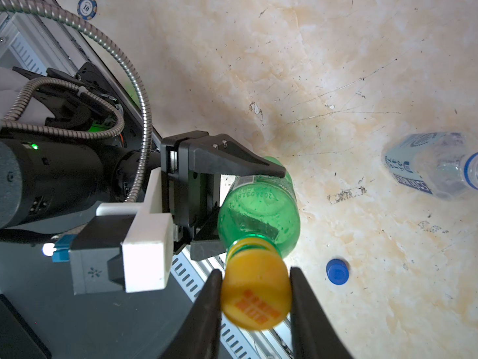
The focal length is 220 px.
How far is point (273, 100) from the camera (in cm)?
35.6
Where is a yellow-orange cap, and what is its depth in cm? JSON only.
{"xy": [256, 300], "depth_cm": 8.1}
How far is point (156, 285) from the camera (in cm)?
12.0
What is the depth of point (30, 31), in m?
0.428
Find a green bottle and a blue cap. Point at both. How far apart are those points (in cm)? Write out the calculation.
Green bottle: pixel (259, 214), depth ≈ 14.6 cm
Blue cap: pixel (337, 271), depth ≈ 33.4 cm
Offset across the image ≈ 17.4 cm
Depth offset = 33.4 - 14.6 = 18.8 cm
Total distance = √(offset across the image² + depth offset²) = √(17.4² + 18.8²) = 25.6 cm
